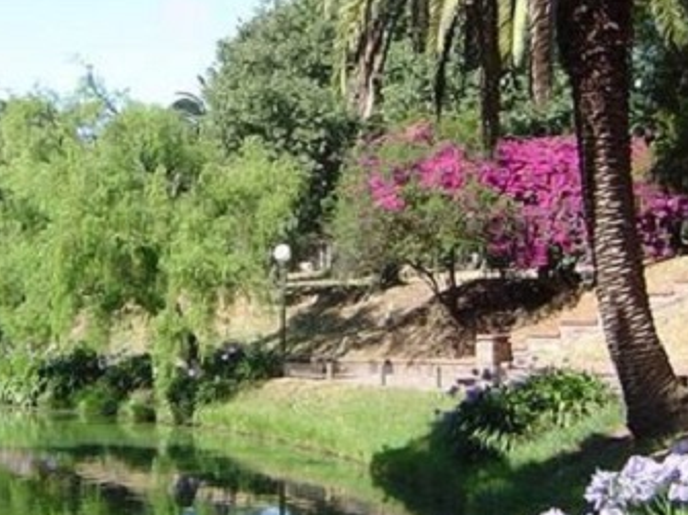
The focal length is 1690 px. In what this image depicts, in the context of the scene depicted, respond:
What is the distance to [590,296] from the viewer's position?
2035 inches

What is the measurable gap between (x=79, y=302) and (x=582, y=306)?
49.6 feet

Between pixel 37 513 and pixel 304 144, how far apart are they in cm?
3481

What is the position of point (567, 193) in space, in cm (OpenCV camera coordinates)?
(626, -177, 4775)

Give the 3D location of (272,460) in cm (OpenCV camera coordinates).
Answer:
(-155, 440, 3635)

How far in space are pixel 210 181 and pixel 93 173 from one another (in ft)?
10.8

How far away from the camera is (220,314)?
48.8 m

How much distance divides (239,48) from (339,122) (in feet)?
23.5

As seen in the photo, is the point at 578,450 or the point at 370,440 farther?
the point at 370,440

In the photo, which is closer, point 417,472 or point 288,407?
point 417,472

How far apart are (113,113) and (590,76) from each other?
32.3 meters

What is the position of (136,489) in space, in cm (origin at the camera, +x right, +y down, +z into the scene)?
(-383, 428, 3088)

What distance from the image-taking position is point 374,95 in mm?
22112

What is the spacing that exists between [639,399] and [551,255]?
2960 cm

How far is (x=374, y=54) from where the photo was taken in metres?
22.0

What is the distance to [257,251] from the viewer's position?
47.1 metres

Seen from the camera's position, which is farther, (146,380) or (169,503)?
(146,380)

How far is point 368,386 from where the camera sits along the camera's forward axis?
41.1m

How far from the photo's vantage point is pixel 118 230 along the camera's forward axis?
46069 mm

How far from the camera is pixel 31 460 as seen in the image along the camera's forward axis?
3657 centimetres

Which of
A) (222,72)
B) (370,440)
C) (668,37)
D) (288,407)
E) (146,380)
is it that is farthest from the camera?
(222,72)

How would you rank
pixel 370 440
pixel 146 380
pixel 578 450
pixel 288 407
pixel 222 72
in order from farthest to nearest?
pixel 222 72 > pixel 146 380 > pixel 288 407 > pixel 370 440 > pixel 578 450

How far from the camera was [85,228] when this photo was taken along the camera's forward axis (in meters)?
45.7
